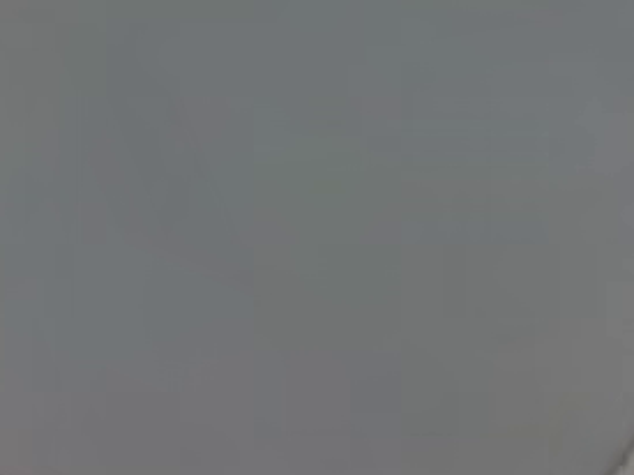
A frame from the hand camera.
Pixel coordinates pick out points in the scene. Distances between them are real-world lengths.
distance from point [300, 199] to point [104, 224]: 6 cm
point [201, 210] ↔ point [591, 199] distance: 12 cm
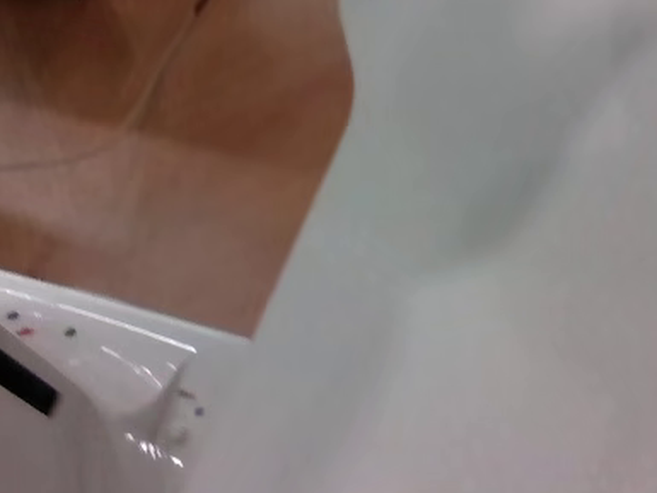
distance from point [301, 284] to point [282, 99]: 97 cm
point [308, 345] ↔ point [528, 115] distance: 10 cm
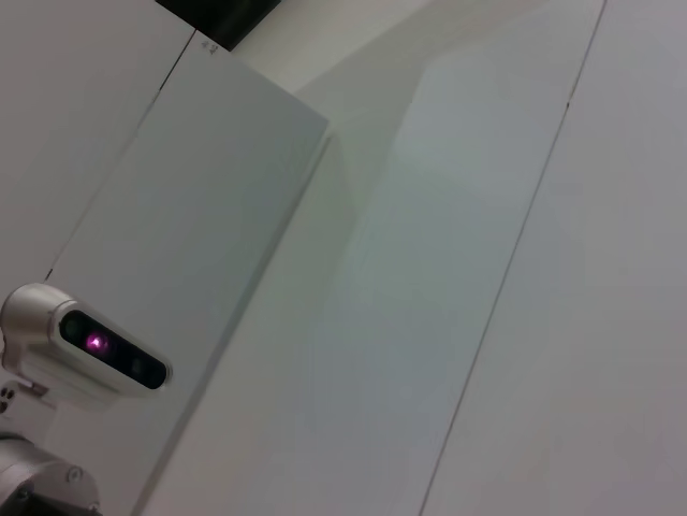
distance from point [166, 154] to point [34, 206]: 26 cm
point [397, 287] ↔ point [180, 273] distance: 60 cm
